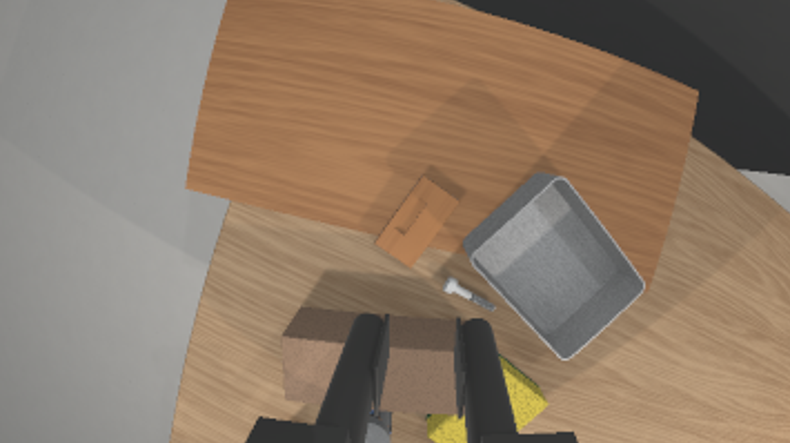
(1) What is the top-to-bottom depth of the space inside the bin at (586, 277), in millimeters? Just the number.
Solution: 57
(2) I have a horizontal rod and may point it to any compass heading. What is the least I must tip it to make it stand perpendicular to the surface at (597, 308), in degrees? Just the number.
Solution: 2
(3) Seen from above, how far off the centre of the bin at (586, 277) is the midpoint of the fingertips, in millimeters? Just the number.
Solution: 129
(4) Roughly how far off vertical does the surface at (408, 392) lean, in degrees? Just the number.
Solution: 90
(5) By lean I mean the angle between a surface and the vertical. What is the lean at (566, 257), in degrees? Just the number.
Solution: 90
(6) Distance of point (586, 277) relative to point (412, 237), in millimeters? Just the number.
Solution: 181
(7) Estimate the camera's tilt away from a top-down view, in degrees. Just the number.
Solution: 10
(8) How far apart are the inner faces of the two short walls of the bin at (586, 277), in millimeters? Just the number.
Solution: 137
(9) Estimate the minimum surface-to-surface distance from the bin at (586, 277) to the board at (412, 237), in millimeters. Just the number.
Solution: 26
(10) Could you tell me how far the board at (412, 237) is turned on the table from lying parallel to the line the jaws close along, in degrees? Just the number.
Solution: 56
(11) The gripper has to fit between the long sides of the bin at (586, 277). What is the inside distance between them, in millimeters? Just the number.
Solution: 102
